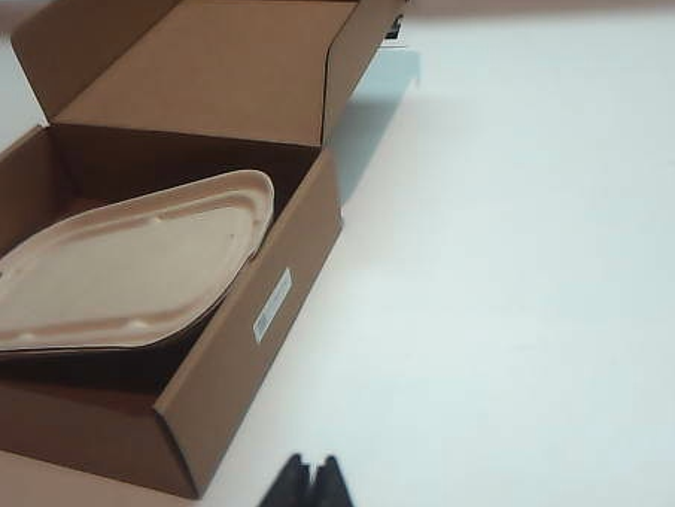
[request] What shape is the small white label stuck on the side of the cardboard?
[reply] The label is a narrow rectangle.
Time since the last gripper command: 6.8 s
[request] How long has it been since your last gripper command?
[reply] It has been 6.8 s since my last gripper command.
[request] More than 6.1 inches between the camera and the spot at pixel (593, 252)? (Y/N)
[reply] Y
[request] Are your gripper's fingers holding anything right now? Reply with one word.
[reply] No
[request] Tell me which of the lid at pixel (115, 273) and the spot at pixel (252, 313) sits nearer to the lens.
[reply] the spot at pixel (252, 313)
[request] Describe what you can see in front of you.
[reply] An open brown cardboard box sits on the left of a pale white surface, with a beige, round-cornered tray or lid resting at a tilt inside it. The right side of the surface is empty. The dark tips of my gripper show at the bottom edge of the view.
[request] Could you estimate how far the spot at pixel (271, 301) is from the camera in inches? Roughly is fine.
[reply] ~13 inches
